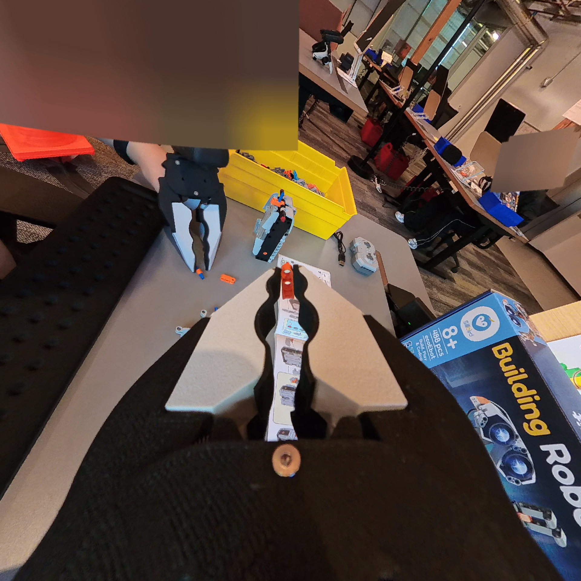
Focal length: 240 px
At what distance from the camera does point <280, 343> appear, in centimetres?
37.5 cm
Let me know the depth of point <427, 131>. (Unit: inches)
110.6 in
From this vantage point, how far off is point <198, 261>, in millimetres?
397 mm
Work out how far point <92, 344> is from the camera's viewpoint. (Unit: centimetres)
26.4 cm
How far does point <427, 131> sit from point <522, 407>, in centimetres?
349.5 cm
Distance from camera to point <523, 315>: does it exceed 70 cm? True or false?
False
